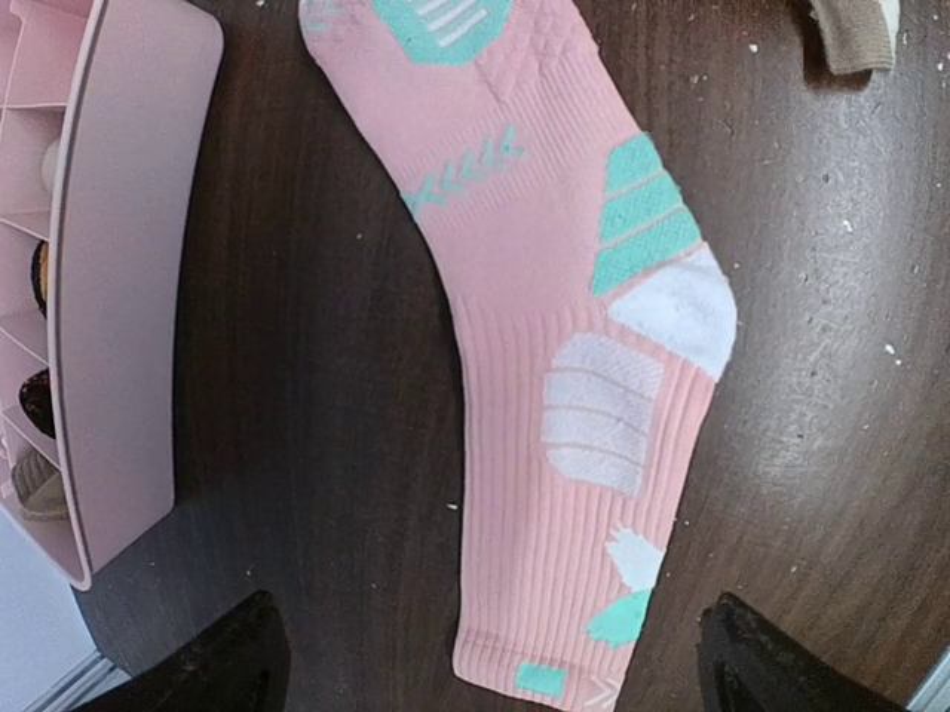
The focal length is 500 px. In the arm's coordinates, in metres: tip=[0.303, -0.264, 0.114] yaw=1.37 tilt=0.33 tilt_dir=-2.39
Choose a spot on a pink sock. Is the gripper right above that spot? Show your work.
Pink sock: at (591, 303)
Spot straight below the gripper: (564, 455)
Gap right in the picture ~ 0.008 m
Gap up in the picture ~ 0.058 m
Picture right, in the arm's axes = (cos(yaw), sin(yaw)) = (cos(1.37), sin(1.37)) = (0.199, 0.980)
Picture up, in the arm's axes = (-sin(yaw), cos(yaw)) = (-0.980, 0.199)
Move = gap right * picture right + gap up * picture up = 0.008 * (0.199, 0.980) + 0.058 * (-0.980, 0.199) = (-0.055, 0.019) m
Goal = tip + move = (0.303, -0.264) + (-0.055, 0.019) = (0.248, -0.245) m
Length of the move = sqrt((-0.055)**2 + 0.019**2) = 0.058 m
Lined up (within 0.02 m)? 0.058 >= 0.02, so no
